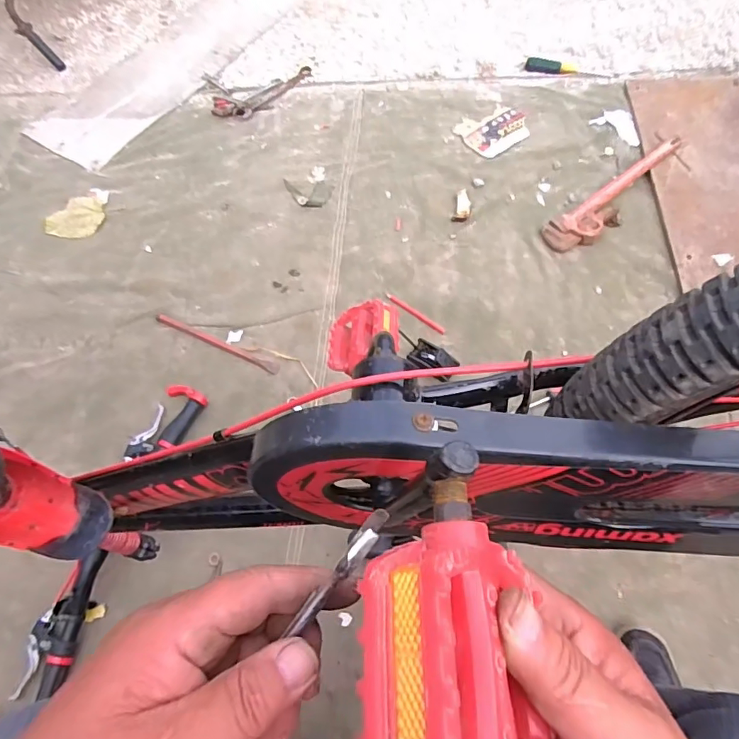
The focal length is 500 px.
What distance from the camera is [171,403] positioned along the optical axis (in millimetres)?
938

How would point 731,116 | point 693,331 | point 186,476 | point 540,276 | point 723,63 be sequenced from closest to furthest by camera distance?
point 693,331
point 186,476
point 540,276
point 731,116
point 723,63

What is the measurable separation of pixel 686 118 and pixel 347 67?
81.8cm

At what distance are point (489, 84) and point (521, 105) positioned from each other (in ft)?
0.39

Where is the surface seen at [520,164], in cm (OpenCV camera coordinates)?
(33.8, -45.7, 112.2)

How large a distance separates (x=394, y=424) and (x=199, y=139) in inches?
47.22

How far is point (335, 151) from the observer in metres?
1.17

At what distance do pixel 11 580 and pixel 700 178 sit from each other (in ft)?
4.97

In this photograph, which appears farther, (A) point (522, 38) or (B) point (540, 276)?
(A) point (522, 38)

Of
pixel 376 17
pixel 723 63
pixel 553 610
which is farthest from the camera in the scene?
pixel 376 17

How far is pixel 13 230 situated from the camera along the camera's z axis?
3.629 feet

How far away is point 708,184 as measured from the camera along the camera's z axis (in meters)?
1.06

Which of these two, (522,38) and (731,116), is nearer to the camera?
(731,116)

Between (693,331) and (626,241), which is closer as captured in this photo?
(693,331)

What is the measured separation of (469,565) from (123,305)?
3.361 ft

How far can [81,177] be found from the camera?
3.812 feet

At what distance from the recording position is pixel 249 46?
1354 mm

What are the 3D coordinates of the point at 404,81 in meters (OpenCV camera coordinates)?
(0.089, -0.727, 1.270)

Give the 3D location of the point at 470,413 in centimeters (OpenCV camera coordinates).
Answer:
(5.1, 2.2, 25.5)

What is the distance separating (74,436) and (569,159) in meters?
1.17

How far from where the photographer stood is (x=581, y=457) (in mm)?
249

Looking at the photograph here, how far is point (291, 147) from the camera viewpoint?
1177 mm

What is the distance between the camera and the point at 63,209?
1.12 m
